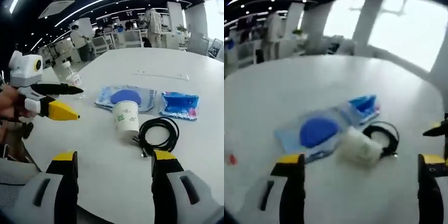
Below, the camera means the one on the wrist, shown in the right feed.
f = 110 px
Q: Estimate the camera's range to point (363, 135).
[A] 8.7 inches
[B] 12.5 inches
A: [A]
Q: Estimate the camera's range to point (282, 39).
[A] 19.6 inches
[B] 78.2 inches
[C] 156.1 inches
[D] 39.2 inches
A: [B]
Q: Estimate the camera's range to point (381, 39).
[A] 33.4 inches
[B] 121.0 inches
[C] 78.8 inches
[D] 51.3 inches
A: [C]
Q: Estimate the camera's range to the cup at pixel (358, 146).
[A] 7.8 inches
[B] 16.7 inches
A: [A]
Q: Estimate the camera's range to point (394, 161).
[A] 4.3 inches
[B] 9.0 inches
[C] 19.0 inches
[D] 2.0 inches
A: [B]
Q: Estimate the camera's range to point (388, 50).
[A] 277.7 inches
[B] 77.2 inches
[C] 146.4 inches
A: [B]
